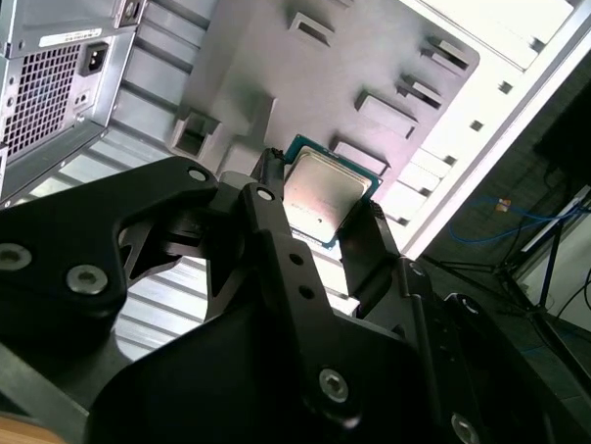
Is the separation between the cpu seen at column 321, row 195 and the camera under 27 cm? yes
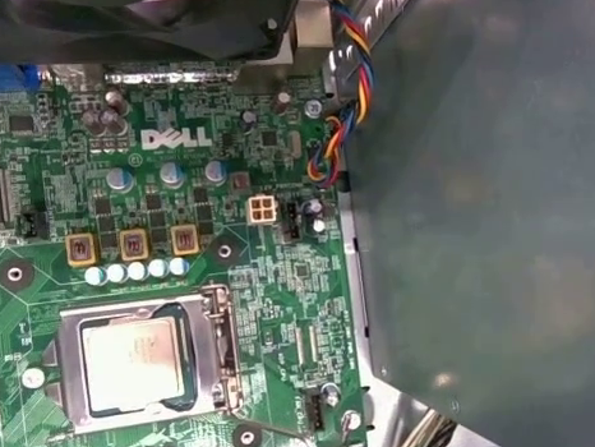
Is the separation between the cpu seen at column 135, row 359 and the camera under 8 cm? no
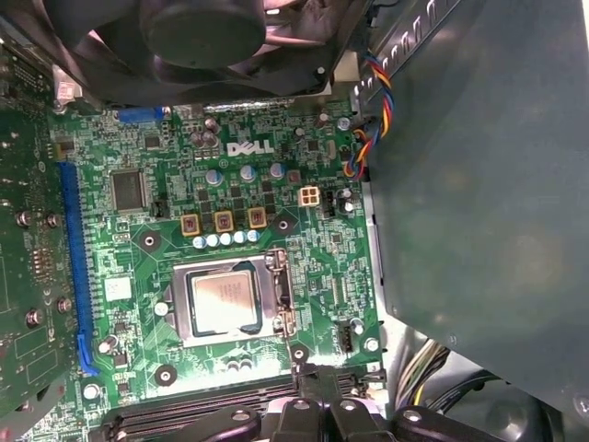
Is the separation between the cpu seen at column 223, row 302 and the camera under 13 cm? no
